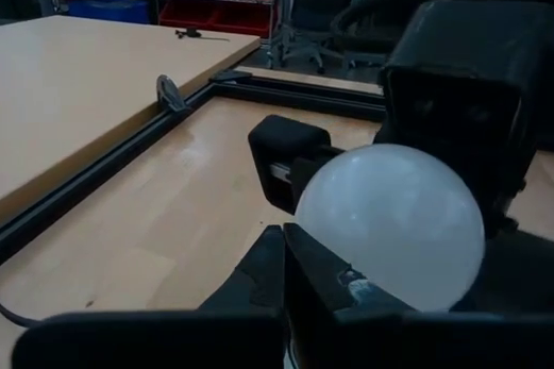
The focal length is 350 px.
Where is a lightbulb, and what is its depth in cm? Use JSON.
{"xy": [387, 210], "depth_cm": 11.3}
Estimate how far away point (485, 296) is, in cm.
11.8
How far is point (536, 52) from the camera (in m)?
0.107
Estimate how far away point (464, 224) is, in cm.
11.1
